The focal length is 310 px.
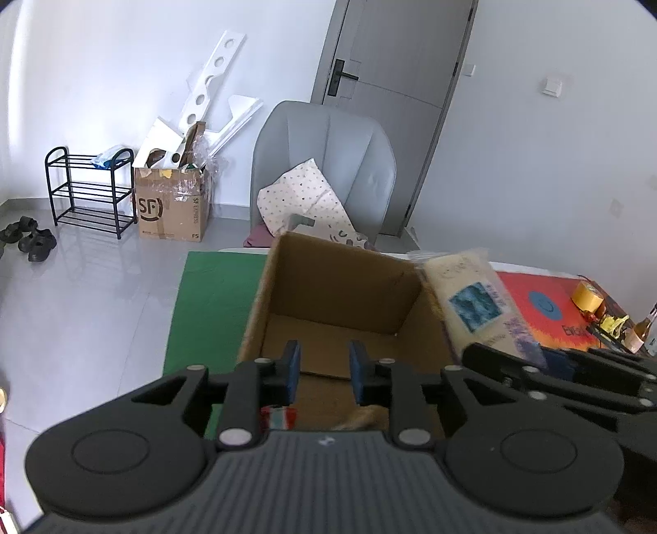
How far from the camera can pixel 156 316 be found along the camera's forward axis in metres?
1.192

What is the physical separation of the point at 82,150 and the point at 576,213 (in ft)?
8.779

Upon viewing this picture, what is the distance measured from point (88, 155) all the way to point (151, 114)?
53.1 centimetres

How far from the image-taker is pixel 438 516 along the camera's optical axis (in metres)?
0.036

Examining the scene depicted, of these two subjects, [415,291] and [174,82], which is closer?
[415,291]

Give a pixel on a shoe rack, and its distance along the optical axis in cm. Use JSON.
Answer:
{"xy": [88, 188], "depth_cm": 154.8}

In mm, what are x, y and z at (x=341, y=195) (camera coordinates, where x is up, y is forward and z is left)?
(276, 1035, -58)

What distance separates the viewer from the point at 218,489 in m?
0.042

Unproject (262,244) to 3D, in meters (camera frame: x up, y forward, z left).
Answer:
(0.089, 0.872, 0.183)

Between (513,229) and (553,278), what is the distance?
701 mm

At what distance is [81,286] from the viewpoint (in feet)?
3.846

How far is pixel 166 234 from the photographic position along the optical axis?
5.188 feet

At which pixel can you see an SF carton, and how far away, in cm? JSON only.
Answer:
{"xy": [172, 209], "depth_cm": 149.9}

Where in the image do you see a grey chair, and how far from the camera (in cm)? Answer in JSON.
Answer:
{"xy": [325, 164], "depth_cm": 99.5}

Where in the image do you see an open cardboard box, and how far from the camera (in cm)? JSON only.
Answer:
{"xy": [341, 284], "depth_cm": 30.0}

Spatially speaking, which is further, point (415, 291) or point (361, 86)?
point (361, 86)

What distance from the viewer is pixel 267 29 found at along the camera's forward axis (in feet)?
4.138

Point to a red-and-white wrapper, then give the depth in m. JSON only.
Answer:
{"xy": [280, 417], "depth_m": 0.212}

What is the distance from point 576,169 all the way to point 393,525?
137.8cm

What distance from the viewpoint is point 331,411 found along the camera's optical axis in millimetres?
245

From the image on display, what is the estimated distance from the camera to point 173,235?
5.244 ft

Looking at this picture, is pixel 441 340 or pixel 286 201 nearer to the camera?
pixel 441 340
